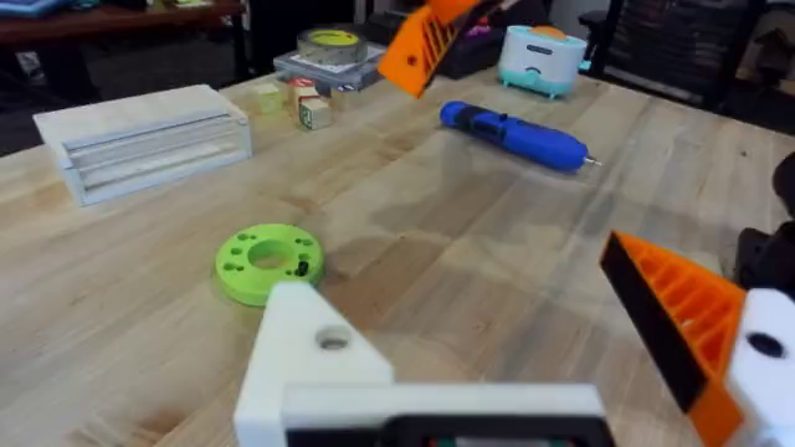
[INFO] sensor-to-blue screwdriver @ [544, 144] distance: 568 mm
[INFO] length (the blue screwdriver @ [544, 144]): 227 mm
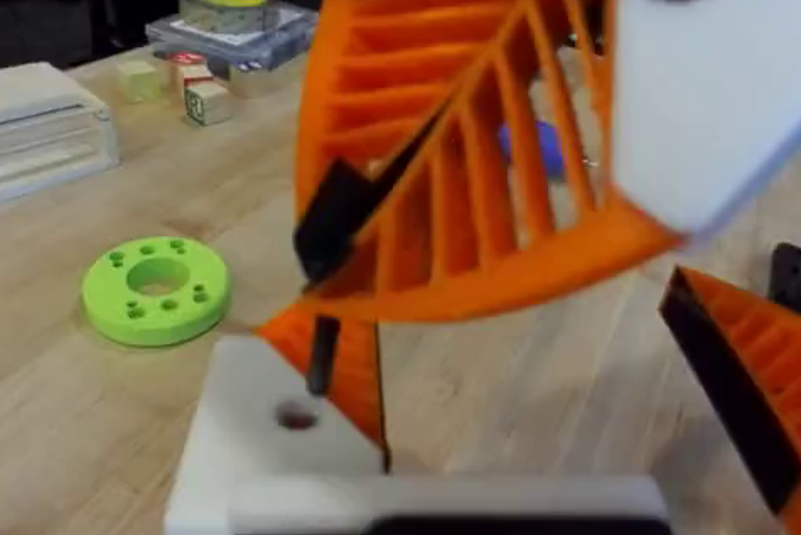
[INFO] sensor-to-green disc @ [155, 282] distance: 405 mm
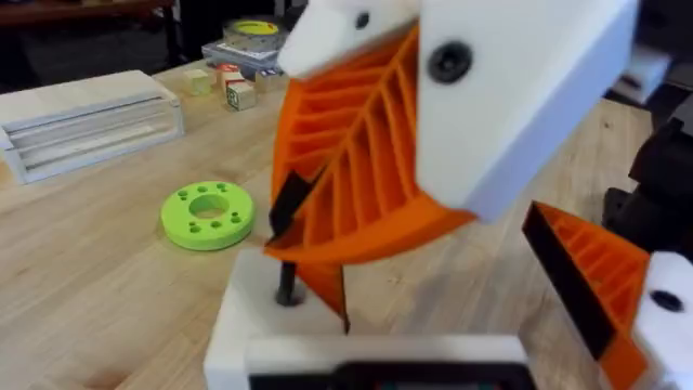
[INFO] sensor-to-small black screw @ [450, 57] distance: 106 mm
